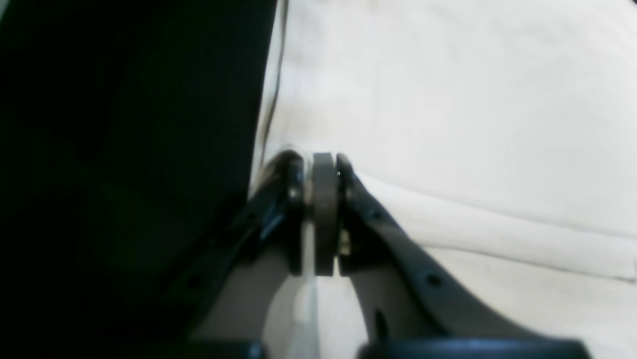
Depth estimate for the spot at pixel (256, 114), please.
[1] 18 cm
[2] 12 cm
1

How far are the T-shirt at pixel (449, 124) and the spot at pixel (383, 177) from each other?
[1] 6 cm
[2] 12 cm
1

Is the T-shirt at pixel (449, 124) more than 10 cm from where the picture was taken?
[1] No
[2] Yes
2

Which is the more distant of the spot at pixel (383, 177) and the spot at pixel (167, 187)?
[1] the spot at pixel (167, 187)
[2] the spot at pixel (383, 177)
2

